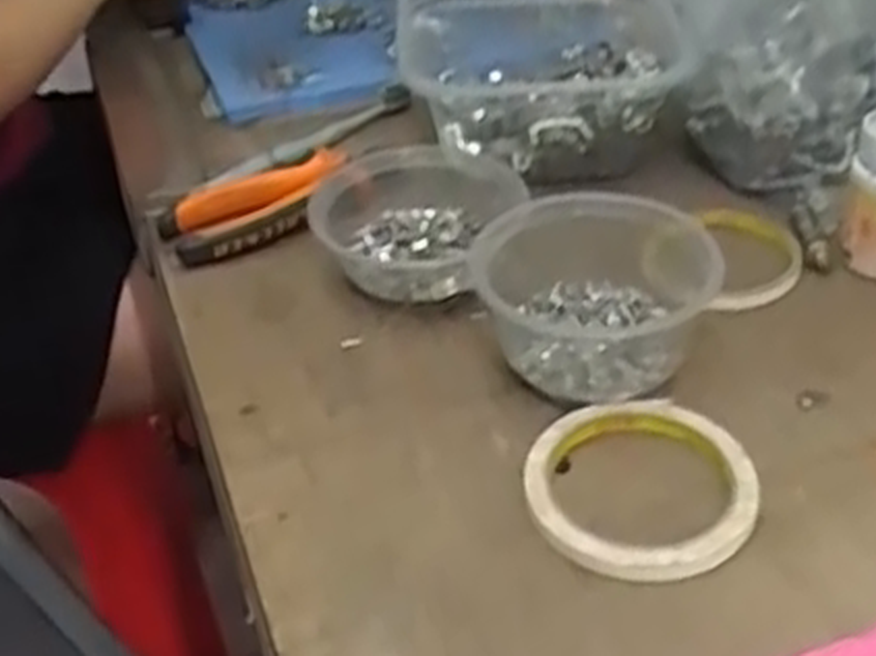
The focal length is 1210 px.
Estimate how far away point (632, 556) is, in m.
0.52
